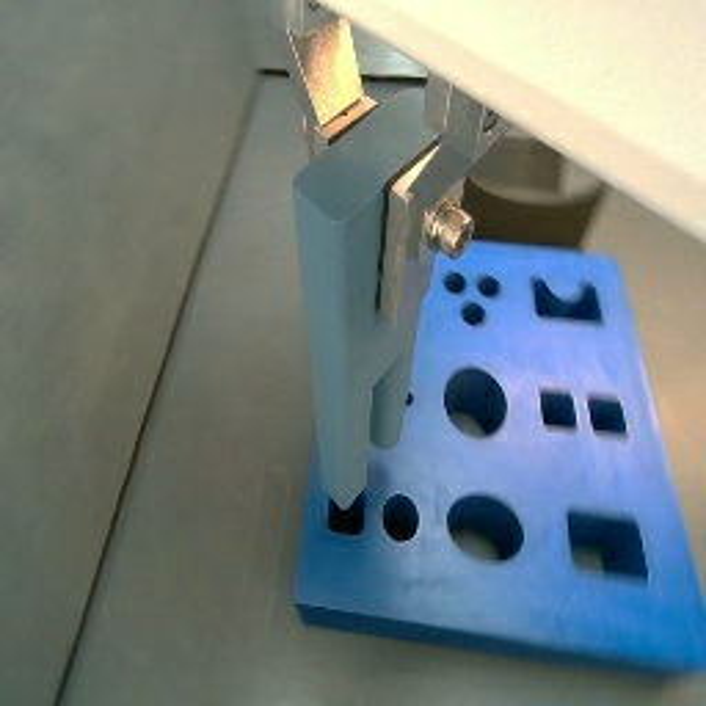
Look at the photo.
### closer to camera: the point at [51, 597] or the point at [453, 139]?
The point at [453, 139].

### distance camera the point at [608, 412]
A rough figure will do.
Approximately 30 cm.

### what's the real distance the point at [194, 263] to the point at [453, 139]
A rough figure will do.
Approximately 36 cm.

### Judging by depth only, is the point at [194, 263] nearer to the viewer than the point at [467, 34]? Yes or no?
No.

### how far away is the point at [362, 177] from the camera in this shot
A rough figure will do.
Approximately 12 cm.

